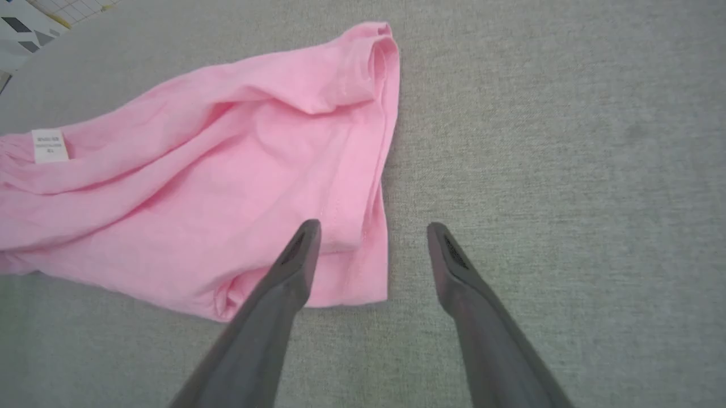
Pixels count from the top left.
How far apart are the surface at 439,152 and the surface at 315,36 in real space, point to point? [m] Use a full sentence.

Taking depth into account, the surface at 439,152 and the surface at 315,36 are 0.126 metres apart.

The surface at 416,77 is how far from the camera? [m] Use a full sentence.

The surface at 416,77 has a depth from the camera of 0.157 metres.

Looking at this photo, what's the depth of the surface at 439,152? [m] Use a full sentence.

The estimated depth of the surface at 439,152 from the camera is 0.141 metres.

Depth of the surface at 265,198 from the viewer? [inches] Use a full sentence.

Relative to the camera, the surface at 265,198 sits at a depth of 6.0 inches.

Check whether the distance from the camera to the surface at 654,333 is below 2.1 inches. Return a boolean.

False

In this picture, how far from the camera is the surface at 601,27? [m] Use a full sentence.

Relative to the camera, the surface at 601,27 sits at a depth of 0.135 metres.

